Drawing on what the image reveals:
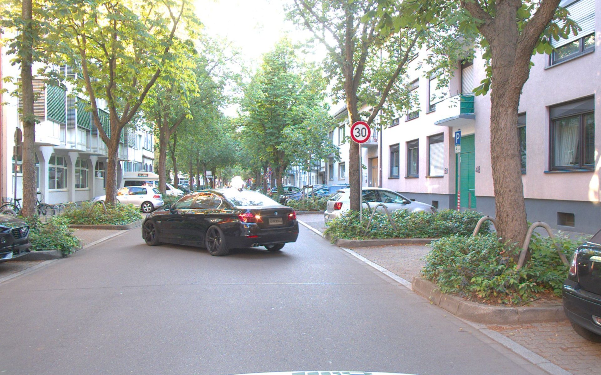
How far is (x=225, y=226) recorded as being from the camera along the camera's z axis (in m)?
10.9

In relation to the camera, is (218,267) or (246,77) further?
(246,77)

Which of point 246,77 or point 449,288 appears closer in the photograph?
point 449,288

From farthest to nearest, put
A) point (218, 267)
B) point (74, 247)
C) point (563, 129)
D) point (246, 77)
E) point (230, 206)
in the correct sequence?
point (246, 77)
point (563, 129)
point (74, 247)
point (230, 206)
point (218, 267)

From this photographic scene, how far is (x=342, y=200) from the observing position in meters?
16.6

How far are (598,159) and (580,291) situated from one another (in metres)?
9.99

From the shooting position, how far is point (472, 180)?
2101 centimetres

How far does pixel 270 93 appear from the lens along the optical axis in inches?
1477

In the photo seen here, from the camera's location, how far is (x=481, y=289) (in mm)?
6102

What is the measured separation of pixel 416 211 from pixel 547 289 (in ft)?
30.0

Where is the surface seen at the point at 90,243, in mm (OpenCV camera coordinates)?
(-5952, 1569, 14034)

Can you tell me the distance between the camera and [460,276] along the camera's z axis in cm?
663

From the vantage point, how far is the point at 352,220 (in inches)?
555

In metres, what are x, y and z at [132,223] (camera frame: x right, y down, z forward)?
(-6.45, 1.39, 18.88)

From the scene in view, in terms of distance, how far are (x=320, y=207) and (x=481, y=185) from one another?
10.1m

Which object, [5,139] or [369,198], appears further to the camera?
[5,139]

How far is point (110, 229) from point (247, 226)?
9279 mm

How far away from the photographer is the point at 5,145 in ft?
76.1

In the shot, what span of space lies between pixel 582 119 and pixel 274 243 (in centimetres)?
1126

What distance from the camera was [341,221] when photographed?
1424cm

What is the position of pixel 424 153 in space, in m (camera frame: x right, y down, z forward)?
(6.00, -1.49, 25.44)

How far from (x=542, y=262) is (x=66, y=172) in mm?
31526

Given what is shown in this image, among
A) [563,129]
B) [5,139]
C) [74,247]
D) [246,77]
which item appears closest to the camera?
[74,247]
